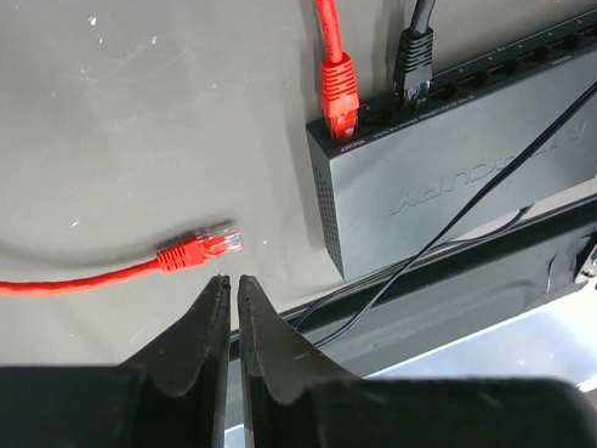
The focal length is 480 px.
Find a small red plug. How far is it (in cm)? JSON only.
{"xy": [339, 98], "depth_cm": 19.1}
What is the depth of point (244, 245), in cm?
26.5
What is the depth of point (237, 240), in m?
0.247
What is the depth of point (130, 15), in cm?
15.9
